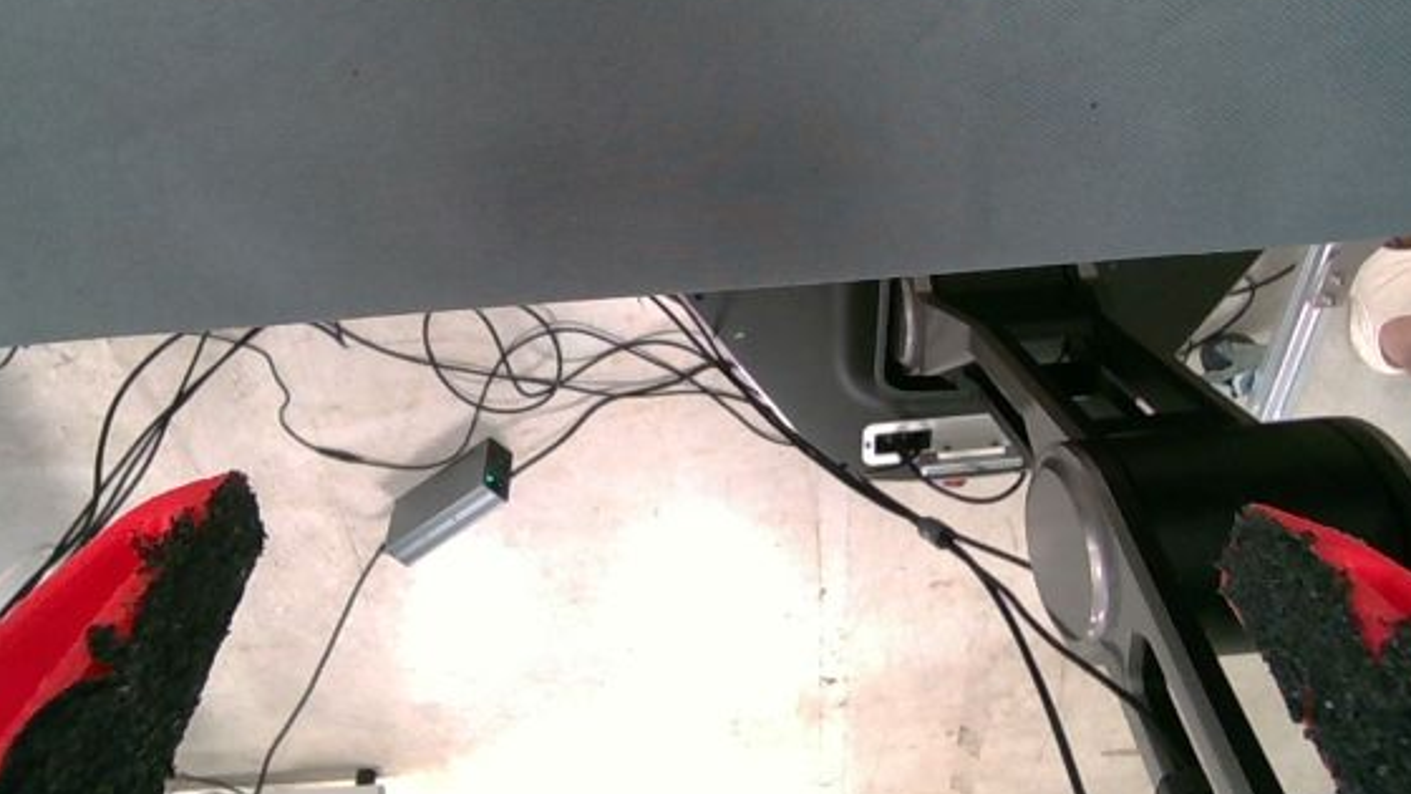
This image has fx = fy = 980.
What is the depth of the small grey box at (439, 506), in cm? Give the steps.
Actual size ≈ 22.5 cm
Edges: (385, 543), (509, 461)
Size in pixels = √((509 − 385)² + (543 − 461)²) = 149 px
Distance from the camera = focal length × actual size / size in pixels = 980 × 22.5 / 149 = 148.0 cm
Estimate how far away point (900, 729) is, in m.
1.865
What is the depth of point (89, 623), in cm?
7.0
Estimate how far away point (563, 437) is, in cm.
142.4
